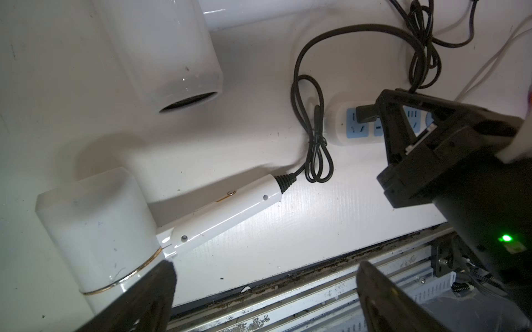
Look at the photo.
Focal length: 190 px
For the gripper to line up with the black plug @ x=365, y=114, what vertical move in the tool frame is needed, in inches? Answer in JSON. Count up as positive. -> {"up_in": 1.5}
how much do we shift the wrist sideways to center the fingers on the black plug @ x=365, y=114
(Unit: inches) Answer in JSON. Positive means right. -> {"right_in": 4.8}
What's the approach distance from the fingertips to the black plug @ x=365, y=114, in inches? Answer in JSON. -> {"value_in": 6.5}
